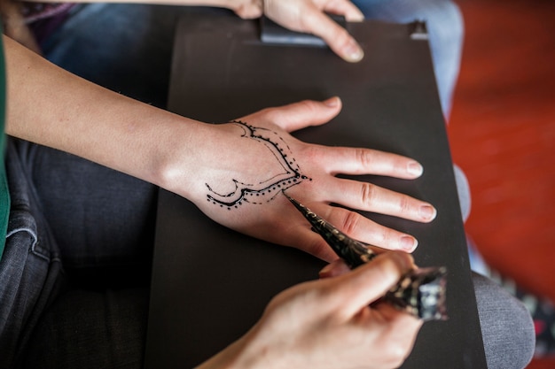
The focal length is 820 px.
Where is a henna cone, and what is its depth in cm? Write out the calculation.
Position in the image: (409, 288)
Opposite edges: (283, 192), (446, 311)
Apparent size = sqrt((446 - 283)^2 + (311 - 192)^2) = 202 px
True size ≈ 12.5 cm
Distance from the camera = focal length * true size / apparent size = 820 * 12.5 / 202 = 50.7 cm
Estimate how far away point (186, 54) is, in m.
0.712
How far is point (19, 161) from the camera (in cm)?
67.3
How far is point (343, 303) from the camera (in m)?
0.506
